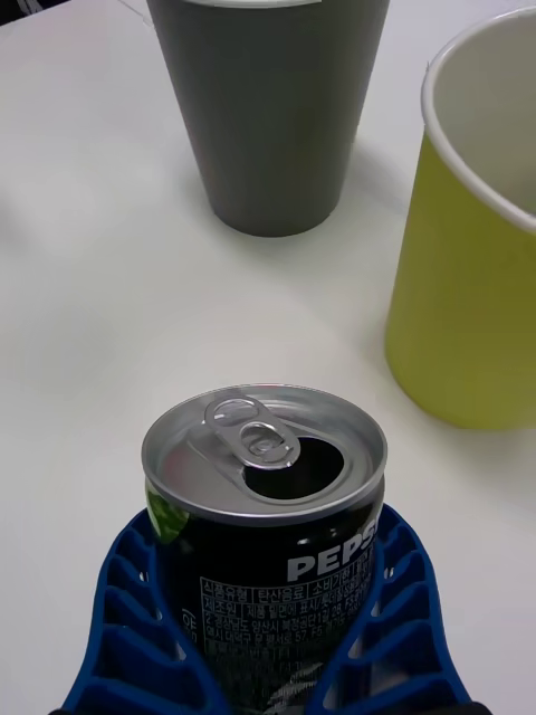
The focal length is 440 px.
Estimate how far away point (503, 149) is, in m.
0.32
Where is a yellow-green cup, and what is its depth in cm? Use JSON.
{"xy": [470, 303], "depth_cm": 23.6}
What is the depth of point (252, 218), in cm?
45.3
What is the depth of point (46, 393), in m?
0.38
